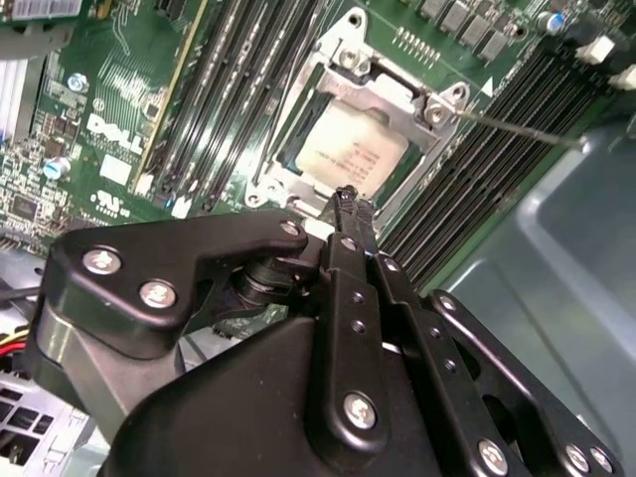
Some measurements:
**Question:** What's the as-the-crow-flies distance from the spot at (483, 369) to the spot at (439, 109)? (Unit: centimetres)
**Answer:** 11.4 cm

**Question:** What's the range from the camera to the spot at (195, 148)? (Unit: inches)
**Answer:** 7.3 in

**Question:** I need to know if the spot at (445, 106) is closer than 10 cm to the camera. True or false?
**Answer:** false

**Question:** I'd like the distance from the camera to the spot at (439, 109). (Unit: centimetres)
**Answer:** 17.3 cm

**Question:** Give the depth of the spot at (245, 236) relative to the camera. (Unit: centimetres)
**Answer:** 10.2 cm

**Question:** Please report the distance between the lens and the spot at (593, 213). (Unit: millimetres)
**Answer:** 168 mm

